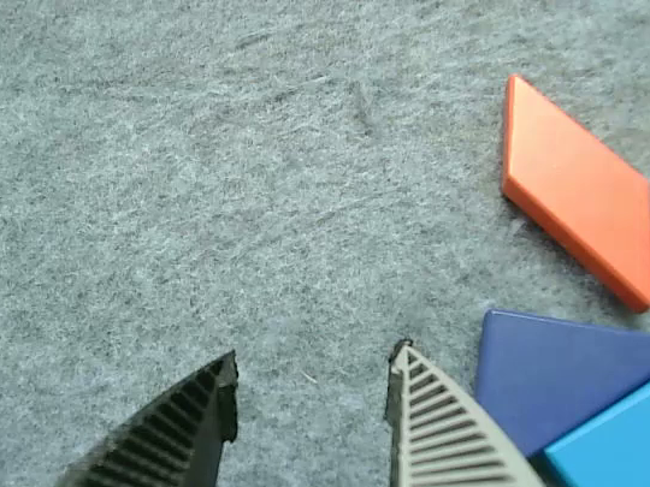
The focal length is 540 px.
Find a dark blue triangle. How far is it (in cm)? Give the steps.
Pixel: (549, 373)
Endpoints: (553, 442), (572, 323)
Size in the image = sqrt((572 - 553)**2 + (442 - 323)**2) = 121 px
Physical size ~ 2.9 cm
Distance from the camera = focal length * physical size / size in the image = 540 * 2.9 / 121 = 12.9 cm
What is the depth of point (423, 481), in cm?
8.9
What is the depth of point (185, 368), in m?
0.16
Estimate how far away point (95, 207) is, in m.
0.19
